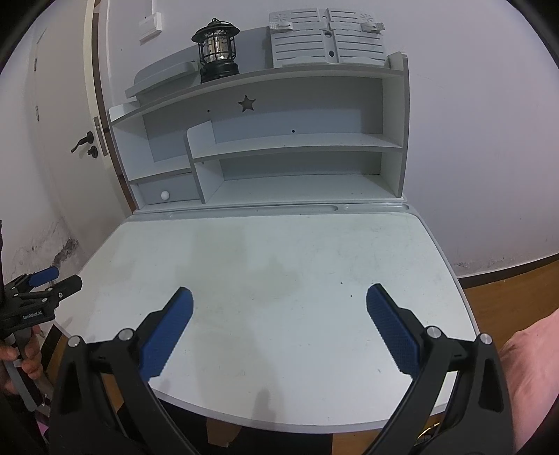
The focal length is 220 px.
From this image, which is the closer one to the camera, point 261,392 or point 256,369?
point 261,392

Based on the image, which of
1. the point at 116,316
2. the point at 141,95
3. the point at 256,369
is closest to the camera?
the point at 256,369

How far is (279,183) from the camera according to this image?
1.871 ft

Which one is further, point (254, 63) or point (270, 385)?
point (254, 63)

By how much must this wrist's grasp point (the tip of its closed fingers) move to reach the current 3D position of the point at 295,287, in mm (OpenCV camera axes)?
(19, 43, 157)

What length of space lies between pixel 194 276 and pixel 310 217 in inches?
9.59

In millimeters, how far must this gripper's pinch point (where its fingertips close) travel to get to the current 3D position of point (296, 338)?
131

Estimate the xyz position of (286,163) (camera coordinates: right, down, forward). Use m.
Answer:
(0.017, -0.185, 0.591)

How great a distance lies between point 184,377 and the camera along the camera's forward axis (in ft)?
0.606

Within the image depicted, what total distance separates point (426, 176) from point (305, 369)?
64.7 centimetres

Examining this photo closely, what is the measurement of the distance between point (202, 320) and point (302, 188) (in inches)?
15.24

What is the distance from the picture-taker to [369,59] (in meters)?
0.314

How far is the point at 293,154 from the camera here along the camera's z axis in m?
0.571

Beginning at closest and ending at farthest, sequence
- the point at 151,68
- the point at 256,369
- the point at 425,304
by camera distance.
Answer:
1. the point at 256,369
2. the point at 425,304
3. the point at 151,68

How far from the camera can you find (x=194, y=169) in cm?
47.4

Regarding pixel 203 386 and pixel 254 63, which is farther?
pixel 254 63

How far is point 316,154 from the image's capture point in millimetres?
564

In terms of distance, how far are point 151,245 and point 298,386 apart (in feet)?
1.305

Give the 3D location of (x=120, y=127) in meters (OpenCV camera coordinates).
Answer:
(-0.463, -0.292, 0.437)

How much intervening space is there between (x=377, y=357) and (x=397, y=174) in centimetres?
40.5

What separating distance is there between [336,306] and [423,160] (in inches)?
21.56

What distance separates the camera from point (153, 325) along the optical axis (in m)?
0.071

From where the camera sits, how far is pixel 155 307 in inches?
10.73

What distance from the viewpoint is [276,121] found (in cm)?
52.0

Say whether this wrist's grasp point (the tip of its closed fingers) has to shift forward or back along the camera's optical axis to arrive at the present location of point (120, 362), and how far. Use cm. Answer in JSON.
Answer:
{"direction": "back", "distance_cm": 8.2}

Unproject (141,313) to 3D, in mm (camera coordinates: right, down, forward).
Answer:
(-215, 130, 261)

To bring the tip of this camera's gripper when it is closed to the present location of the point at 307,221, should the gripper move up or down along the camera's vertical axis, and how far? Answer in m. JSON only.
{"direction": "up", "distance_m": 0.052}
